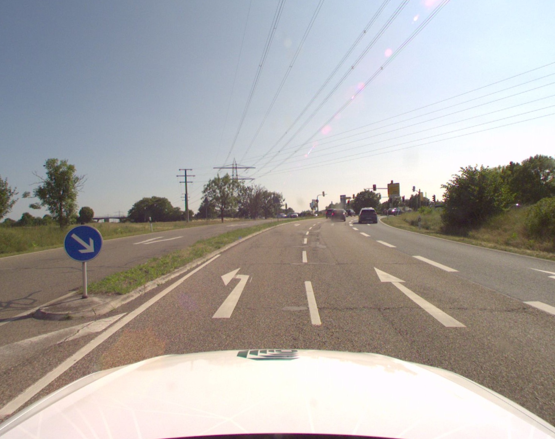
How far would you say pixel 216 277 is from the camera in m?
8.67

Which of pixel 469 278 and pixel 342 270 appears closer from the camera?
pixel 469 278

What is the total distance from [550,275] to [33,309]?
33.6 feet

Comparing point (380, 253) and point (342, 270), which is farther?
point (380, 253)

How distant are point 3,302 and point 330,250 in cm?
1039

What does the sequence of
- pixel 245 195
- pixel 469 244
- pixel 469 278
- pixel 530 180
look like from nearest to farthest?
pixel 469 278
pixel 469 244
pixel 530 180
pixel 245 195

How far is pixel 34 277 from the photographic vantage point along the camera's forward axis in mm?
8927

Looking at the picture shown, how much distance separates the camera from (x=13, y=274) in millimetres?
9450

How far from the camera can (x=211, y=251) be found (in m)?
13.2

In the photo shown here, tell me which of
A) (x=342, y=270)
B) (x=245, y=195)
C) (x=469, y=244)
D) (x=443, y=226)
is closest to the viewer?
(x=342, y=270)

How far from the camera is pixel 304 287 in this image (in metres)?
7.41

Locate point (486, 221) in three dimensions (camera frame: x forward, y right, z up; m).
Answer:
(21.99, 12.04, -0.10)

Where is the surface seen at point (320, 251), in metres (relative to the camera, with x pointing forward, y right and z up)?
(13.85, 1.55, -1.16)

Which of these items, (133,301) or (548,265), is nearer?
(133,301)

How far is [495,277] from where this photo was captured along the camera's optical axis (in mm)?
8252

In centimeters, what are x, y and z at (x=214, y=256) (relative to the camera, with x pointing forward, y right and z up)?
(1268, -221, -124)

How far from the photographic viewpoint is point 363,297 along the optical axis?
654 cm

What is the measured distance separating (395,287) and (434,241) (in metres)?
11.2

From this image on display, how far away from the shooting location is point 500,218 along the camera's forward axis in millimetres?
20752

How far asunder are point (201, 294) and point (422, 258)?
294 inches

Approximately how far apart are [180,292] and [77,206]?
20.4 meters

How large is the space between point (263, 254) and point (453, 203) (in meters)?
16.4

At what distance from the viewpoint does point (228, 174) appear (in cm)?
5454
